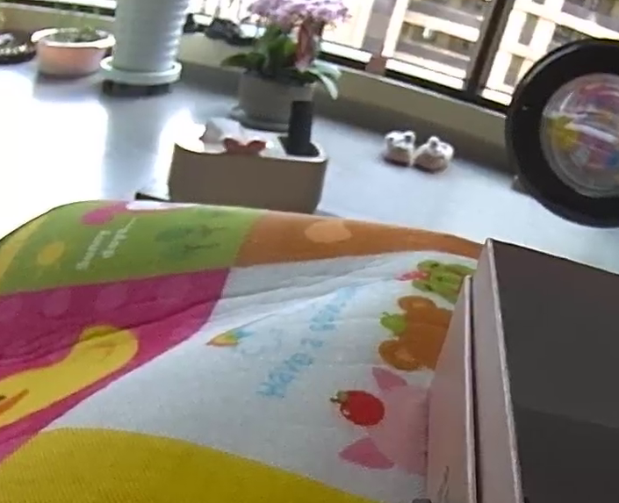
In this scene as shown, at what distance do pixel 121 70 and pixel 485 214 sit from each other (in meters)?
1.43

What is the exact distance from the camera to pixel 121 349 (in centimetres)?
35.7

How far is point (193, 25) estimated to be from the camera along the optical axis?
2585 mm

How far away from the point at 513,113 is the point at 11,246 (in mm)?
1394

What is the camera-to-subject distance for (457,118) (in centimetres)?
240.0

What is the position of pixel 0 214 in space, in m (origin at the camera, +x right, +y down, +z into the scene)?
(-0.726, -0.109, 1.409)

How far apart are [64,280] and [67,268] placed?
0.047 feet

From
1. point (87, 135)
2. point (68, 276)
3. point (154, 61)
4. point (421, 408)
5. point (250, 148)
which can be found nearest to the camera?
point (421, 408)

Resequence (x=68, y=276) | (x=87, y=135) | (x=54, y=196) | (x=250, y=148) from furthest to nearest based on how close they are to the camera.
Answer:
(x=87, y=135)
(x=54, y=196)
(x=250, y=148)
(x=68, y=276)

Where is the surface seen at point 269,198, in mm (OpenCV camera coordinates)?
(-64, -81, 1009)

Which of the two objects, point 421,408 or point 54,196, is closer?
point 421,408

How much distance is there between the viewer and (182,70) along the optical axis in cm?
258.5

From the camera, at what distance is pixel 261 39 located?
2.21 metres

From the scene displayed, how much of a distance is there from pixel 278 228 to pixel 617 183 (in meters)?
1.42

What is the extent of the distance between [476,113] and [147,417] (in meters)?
2.34

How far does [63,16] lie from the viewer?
107.08 inches

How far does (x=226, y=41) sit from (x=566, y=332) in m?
2.49

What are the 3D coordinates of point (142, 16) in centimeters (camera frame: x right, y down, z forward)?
(-63.6, -85.7, 223.5)

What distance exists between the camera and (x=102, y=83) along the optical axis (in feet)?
7.92

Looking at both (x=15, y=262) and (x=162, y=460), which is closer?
(x=162, y=460)

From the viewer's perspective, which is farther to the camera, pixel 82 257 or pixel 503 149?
pixel 503 149

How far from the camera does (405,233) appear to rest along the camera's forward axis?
1.306ft

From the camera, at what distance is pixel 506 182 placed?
7.252 ft
